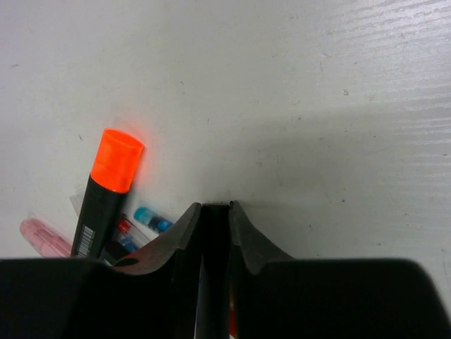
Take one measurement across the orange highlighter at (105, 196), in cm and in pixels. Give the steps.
True span ~ 2.4 cm
Opposite edges: (86, 190), (123, 202)
Span in pixels = sqrt((123 - 86)**2 + (202 - 190)**2) = 39 px
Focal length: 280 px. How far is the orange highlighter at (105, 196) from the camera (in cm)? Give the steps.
Distance = focal length * true span / span in pixels = 280 * 2.4 / 39 = 17.2 cm
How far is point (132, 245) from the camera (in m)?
0.193
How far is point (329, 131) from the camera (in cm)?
12.0
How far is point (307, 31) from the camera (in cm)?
11.4
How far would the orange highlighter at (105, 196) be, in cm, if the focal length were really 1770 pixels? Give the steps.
Distance = focal length * true span / span in pixels = 1770 * 2.4 / 39 = 108.9 cm
